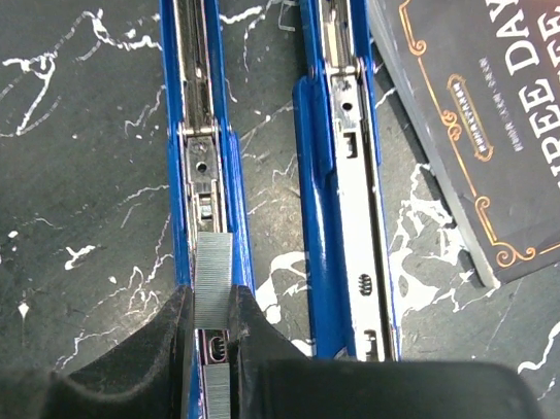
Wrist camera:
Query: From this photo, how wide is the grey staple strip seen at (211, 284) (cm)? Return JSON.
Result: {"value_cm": 1.2}
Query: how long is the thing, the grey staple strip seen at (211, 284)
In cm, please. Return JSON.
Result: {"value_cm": 3.2}
